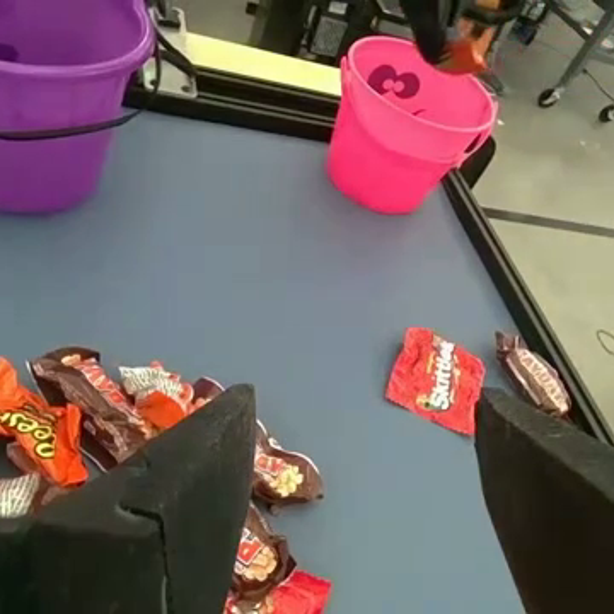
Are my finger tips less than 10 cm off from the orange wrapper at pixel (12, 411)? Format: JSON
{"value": false}
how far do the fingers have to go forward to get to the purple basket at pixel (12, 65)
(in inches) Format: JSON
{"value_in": 8.4}
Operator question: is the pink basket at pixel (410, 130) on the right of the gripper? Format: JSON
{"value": true}
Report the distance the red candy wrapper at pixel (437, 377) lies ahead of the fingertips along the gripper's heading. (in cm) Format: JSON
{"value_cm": 28.0}
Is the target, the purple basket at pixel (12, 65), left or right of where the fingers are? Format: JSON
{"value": "left"}
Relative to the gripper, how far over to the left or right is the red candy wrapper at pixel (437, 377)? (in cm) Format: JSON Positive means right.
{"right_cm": 8.0}
